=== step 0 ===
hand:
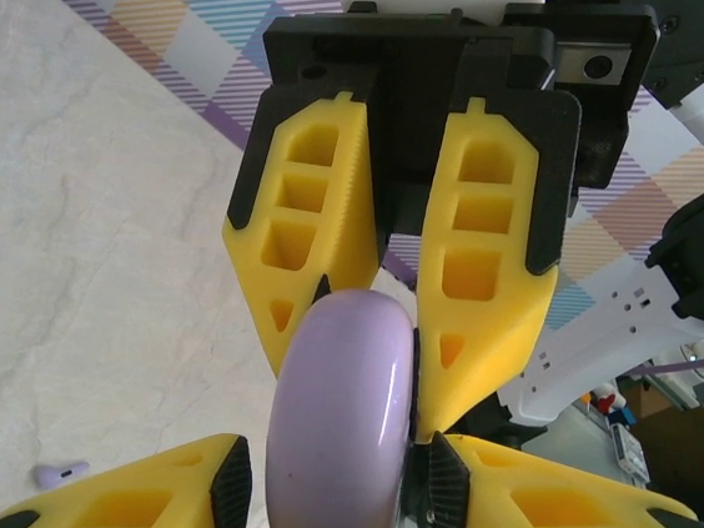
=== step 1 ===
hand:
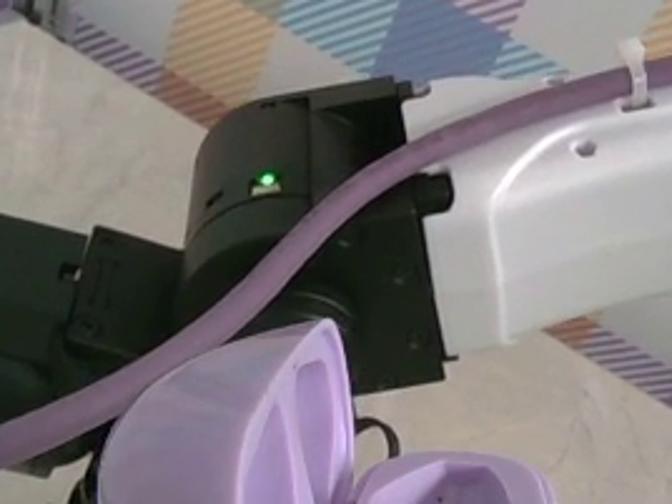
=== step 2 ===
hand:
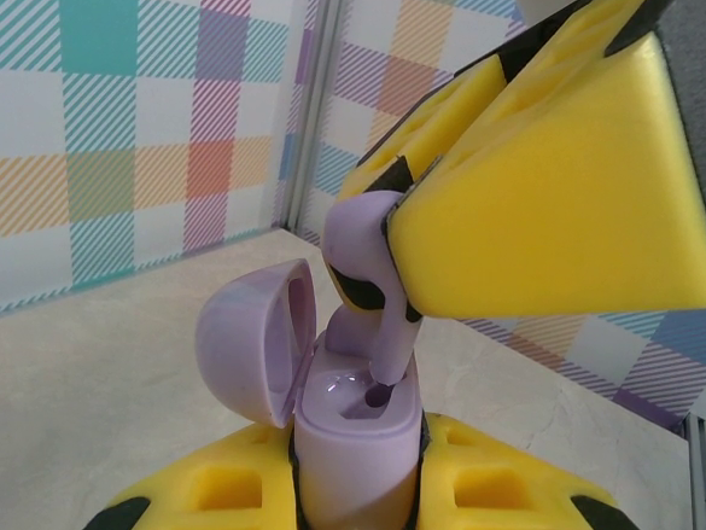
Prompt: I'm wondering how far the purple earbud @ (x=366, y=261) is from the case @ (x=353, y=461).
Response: 2.9cm

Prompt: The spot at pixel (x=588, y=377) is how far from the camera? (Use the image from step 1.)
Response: 72.8cm

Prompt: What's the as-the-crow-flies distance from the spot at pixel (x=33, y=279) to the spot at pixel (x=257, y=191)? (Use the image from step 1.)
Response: 7.0cm

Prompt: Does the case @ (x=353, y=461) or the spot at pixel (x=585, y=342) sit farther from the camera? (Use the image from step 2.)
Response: the spot at pixel (x=585, y=342)

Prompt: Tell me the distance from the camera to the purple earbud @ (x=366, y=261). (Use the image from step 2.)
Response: 6.9cm

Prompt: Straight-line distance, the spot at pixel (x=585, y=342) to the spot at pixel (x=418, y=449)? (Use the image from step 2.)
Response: 74.3cm

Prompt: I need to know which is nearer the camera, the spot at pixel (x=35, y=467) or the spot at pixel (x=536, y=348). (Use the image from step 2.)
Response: the spot at pixel (x=35, y=467)

